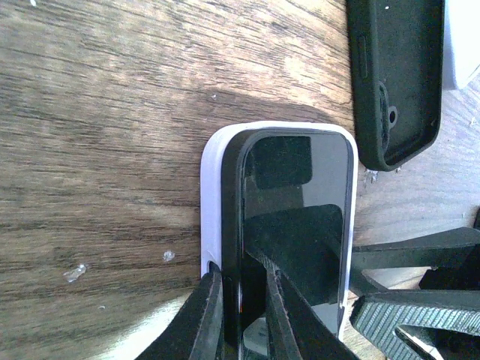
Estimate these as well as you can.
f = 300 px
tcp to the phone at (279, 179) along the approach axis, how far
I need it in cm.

1.5

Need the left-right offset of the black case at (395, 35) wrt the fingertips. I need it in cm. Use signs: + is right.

7.7

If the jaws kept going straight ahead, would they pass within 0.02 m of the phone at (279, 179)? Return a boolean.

false

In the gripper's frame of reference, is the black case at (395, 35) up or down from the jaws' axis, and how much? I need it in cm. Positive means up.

7.7

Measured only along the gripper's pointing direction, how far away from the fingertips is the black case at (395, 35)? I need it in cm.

9.4

